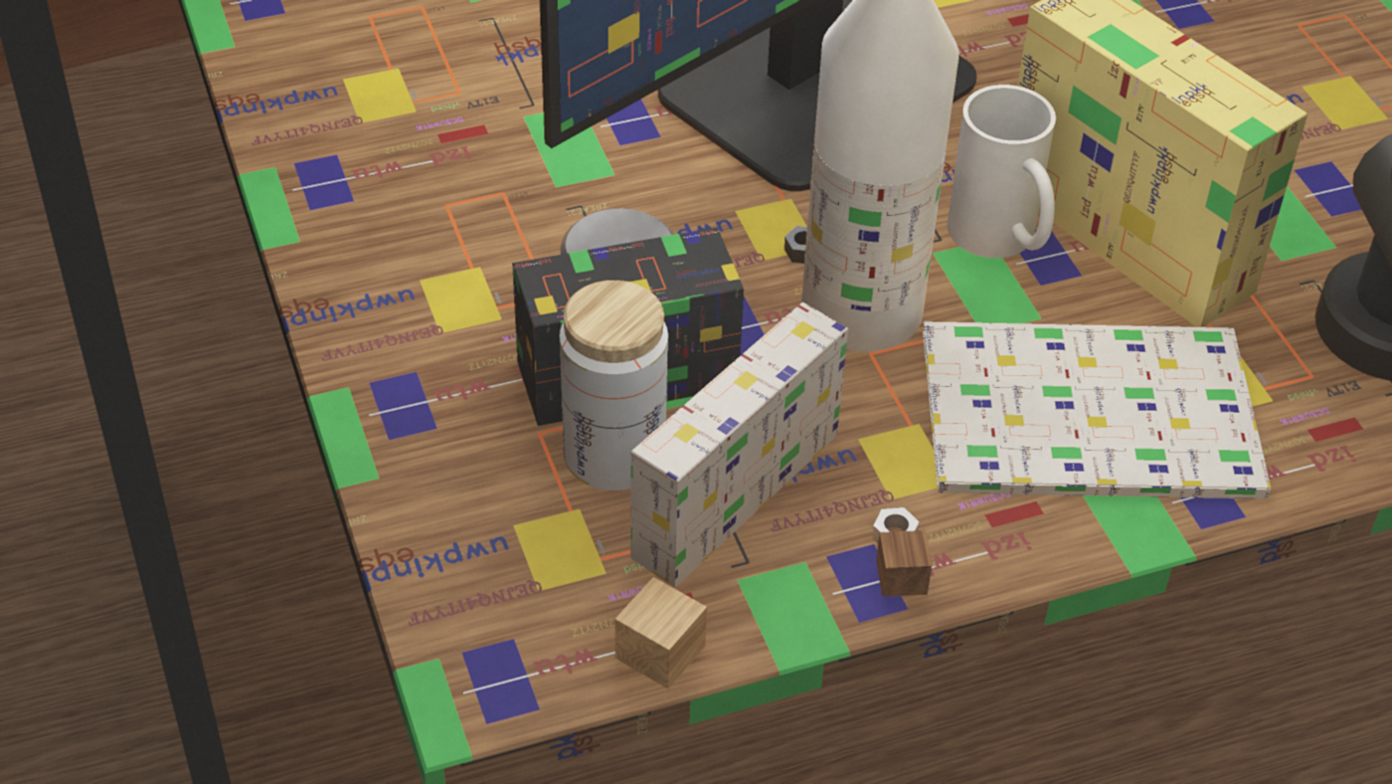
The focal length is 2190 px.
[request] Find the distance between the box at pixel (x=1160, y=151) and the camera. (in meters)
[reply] roughly 1.52 meters
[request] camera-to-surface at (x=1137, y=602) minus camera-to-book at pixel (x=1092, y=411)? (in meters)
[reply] roughly 0.96 meters
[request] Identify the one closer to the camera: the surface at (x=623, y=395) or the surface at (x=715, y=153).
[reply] the surface at (x=623, y=395)
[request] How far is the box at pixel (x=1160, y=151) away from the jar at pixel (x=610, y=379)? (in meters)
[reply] roughly 0.43 meters
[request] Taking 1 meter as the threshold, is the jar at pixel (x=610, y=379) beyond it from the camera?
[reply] yes
